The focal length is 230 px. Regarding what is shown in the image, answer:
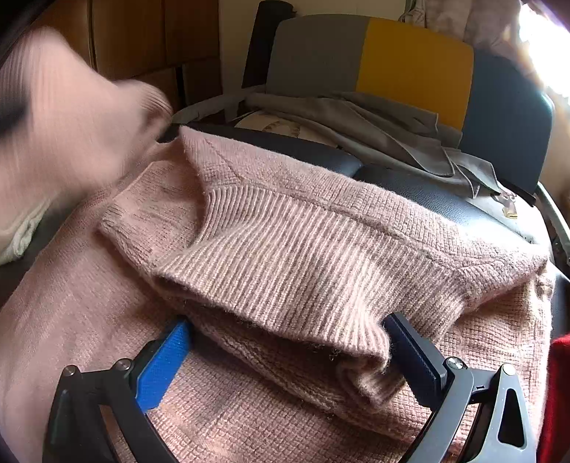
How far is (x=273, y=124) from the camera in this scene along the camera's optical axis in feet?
1.901

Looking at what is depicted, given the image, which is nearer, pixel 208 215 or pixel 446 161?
pixel 208 215

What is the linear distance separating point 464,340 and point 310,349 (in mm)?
101

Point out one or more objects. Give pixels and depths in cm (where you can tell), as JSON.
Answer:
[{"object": "black leather seat", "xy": [434, 196], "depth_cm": 20.6}, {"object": "crumpled grey garment", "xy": [361, 127], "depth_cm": 51.0}, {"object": "white cloth", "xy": [17, 229]}, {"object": "red fabric", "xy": [561, 394]}, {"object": "sweater", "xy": [288, 255], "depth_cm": 11.3}]

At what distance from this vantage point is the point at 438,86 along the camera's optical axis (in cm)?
47.4

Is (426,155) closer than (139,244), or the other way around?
(139,244)

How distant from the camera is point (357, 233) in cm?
12.6

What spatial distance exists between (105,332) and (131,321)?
2.3cm

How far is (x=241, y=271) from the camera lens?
10.4 centimetres

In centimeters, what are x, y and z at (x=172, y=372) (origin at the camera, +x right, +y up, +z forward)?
(-5.2, -6.4, 7.9)

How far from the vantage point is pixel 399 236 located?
123 mm

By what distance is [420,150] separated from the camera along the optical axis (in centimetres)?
47.8

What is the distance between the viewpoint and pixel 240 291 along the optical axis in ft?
0.318

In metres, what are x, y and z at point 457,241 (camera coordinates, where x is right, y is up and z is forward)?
(0.118, -0.005, 0.122)

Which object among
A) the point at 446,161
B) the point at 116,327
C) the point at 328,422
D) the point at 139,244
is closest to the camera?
the point at 328,422

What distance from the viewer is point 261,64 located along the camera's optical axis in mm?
794

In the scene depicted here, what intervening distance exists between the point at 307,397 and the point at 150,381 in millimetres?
68

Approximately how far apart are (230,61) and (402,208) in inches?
52.30
